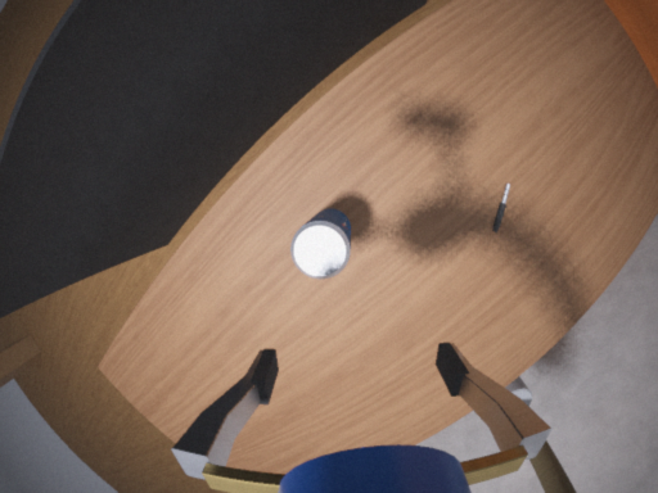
1. Distance of the can near 323,244 from the lens?
Options: 0.172 metres | 0.246 metres
0.246 metres
2. Based on this photo, what's the distance between the plug near 500,209 and the can near 323,244?
Options: 0.545 metres | 0.265 metres
0.265 metres
3. Point 318,442 vs the plug near 500,209: is the first one nearer the camera?
Options: No | Yes
No
4. Is point 224,239 more distant from the camera than 0.2 metres?
Options: No | Yes
Yes
5. What's the camera depth reading for point 386,73?
Options: 0.327 metres | 0.710 metres
0.327 metres
6. At what distance from the camera does point 410,221 appear?
Options: 0.368 metres | 1.564 metres | 0.759 metres
0.368 metres
7. Measure how far point 386,73 and point 224,239 are from each other.
Options: 0.159 metres | 0.322 metres
0.322 metres
8. Tell me: point 162,322 or point 567,270, which is nearer the camera?
Options: point 567,270 | point 162,322
point 567,270
